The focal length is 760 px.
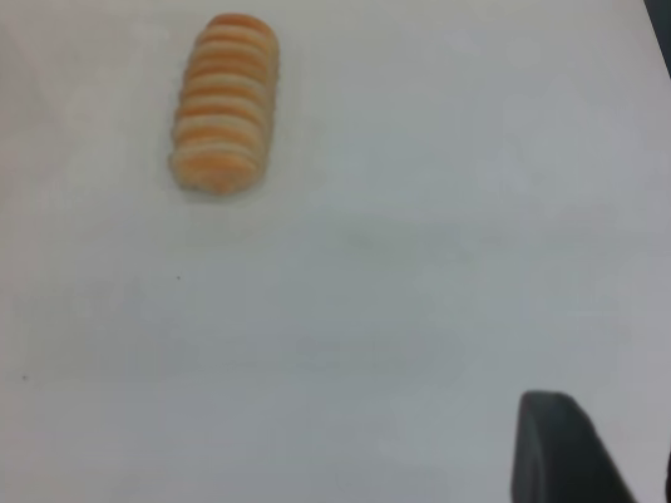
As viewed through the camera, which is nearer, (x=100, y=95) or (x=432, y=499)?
(x=432, y=499)

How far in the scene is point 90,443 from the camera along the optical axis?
41.9 cm

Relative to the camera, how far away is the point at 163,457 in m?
0.418

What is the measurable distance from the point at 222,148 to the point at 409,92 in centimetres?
16.2

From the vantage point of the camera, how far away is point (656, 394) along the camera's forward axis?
0.455 meters

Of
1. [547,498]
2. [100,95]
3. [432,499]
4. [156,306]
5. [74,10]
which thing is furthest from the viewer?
[74,10]

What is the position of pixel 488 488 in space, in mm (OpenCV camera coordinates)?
(84, 130, 421)

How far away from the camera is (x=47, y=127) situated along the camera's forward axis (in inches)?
20.95

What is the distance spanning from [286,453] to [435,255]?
0.161 meters

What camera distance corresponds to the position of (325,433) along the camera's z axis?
1.412ft

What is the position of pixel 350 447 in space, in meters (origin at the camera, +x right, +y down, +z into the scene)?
(0.008, 0.110, 0.427)

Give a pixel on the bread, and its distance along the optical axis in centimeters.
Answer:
(223, 103), 49.9 centimeters

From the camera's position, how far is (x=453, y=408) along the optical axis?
1.454 feet

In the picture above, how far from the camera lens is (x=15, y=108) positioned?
539 mm

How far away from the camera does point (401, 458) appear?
0.426 metres

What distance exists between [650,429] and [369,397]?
16.1 cm

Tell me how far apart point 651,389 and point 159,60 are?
1.328ft

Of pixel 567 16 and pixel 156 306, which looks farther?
pixel 567 16
